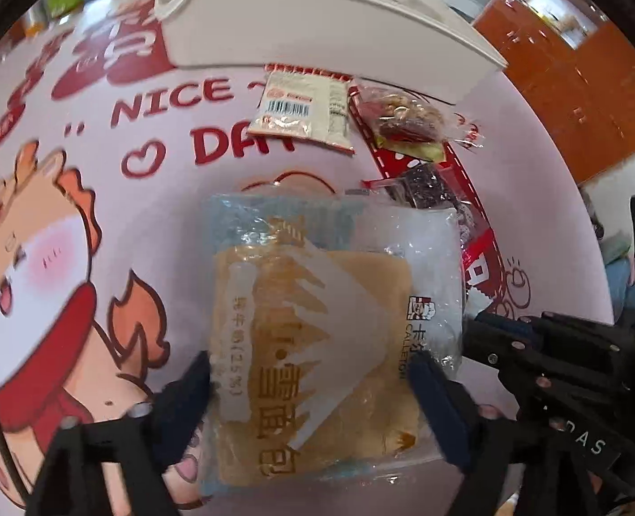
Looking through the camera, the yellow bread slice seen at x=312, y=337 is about 3.8 inches away.
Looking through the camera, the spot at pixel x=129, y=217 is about 4.8 inches away.
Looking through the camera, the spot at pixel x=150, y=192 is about 5.1 inches away.
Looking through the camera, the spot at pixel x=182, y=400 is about 2.8 inches away.
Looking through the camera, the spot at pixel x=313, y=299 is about 3.9 inches away.
